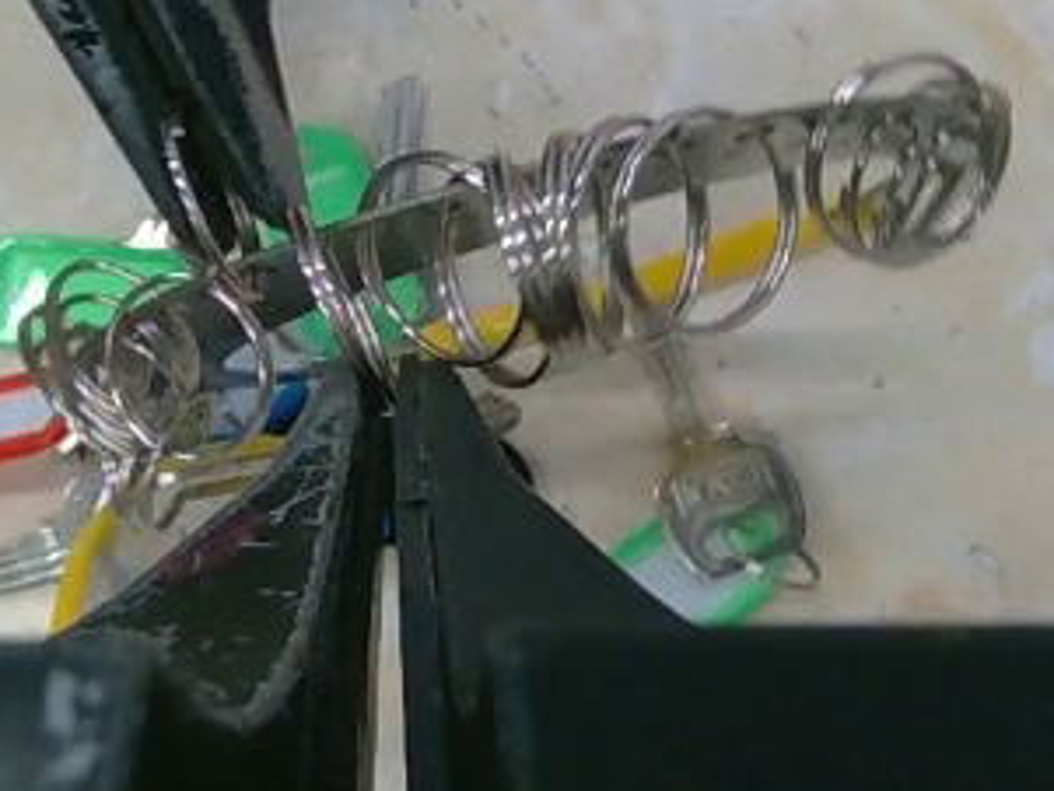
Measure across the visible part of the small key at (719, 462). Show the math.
Actual size: about 1.9 cm
Edges: (668, 473), (778, 450)
Size in the image = sqrt((778 - 668)^2 + (473 - 450)^2) = 112 px
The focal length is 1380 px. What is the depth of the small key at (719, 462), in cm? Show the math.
Depth = focal length * actual size / size in the image = 1380 * 1.9 / 112 = 23.4 cm
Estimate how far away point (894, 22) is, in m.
0.273
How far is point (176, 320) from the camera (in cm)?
16.2
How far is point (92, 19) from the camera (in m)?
0.137
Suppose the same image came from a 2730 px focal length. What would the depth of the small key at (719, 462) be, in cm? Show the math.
Depth = focal length * actual size / size in the image = 2730 * 1.9 / 112 = 46.3 cm
